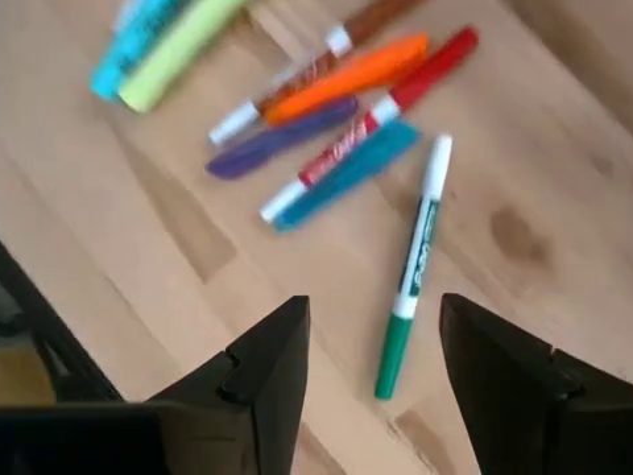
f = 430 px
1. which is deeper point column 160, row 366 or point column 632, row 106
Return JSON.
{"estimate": "point column 160, row 366"}
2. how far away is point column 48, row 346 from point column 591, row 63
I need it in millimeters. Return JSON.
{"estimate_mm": 362}
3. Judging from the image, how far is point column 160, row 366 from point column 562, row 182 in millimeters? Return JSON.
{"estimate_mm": 250}
